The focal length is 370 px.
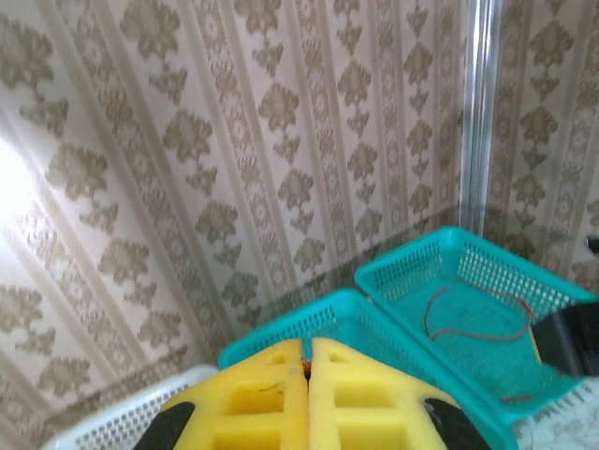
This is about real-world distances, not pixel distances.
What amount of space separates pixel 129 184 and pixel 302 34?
1.046 ft

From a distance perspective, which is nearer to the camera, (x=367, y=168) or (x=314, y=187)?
(x=314, y=187)

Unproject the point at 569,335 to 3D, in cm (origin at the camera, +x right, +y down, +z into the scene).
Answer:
(23.2, 9.5, 31.4)

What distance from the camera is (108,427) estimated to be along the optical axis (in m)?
0.520

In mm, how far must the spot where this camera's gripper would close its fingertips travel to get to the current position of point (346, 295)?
563

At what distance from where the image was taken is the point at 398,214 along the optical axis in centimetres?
76.2

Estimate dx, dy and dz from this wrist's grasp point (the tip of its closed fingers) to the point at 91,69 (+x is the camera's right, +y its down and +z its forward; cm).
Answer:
(-24.3, -21.1, 31.7)

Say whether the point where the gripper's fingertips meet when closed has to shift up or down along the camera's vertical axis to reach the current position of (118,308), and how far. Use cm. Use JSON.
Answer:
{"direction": "down", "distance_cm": 8.7}

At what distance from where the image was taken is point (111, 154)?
0.453 m

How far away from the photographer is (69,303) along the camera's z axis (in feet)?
1.615

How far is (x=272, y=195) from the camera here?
593 millimetres

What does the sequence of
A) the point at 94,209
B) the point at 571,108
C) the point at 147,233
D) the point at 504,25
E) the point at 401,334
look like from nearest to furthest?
the point at 94,209, the point at 147,233, the point at 401,334, the point at 571,108, the point at 504,25

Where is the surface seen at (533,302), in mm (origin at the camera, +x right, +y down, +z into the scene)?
(403, 133, 629)

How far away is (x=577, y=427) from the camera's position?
1.623ft

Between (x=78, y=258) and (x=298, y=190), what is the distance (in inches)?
13.20

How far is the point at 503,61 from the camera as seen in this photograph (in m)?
0.674

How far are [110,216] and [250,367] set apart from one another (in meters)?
0.471

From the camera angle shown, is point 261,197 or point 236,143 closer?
point 236,143

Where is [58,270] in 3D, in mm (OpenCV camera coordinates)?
(-318, 58, 471)

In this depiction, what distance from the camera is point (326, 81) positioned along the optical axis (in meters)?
0.565

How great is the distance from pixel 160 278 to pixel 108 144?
20.7cm

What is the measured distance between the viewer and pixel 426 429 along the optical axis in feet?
0.183

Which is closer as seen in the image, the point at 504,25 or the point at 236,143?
the point at 236,143

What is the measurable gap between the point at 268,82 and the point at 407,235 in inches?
18.07

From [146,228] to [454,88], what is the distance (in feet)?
2.024

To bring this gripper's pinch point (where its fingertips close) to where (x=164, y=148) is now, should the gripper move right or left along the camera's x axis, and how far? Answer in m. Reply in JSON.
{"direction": "left", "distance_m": 0.185}

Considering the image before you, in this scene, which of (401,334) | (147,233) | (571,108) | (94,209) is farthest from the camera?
(571,108)
